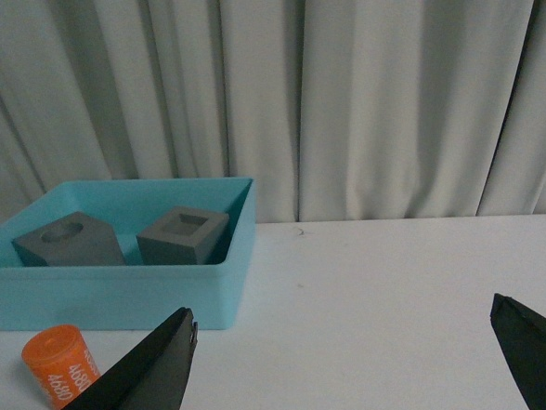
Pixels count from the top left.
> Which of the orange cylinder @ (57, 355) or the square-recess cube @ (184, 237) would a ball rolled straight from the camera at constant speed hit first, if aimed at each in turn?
the orange cylinder
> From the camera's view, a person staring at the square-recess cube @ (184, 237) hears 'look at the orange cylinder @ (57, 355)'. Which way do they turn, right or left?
left
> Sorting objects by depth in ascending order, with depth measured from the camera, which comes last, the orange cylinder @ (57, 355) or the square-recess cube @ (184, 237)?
the square-recess cube
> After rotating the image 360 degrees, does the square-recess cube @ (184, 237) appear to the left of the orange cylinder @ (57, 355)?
no
